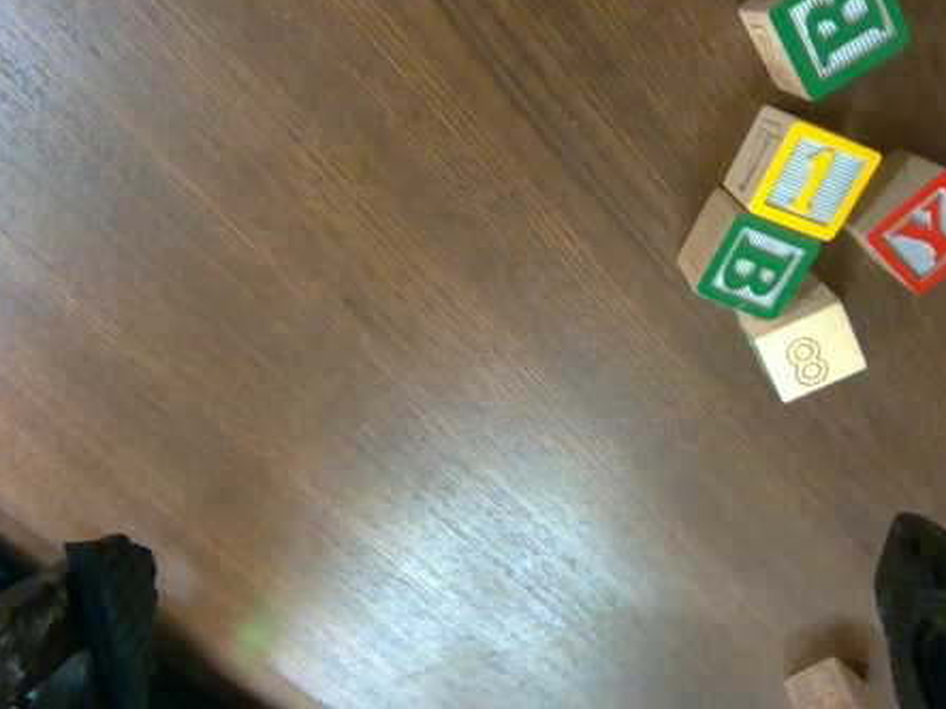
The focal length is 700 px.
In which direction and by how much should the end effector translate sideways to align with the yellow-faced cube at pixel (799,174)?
9.2 cm to the right
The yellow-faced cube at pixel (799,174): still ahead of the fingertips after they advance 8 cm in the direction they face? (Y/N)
Y
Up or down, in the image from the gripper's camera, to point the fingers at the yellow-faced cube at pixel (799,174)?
up
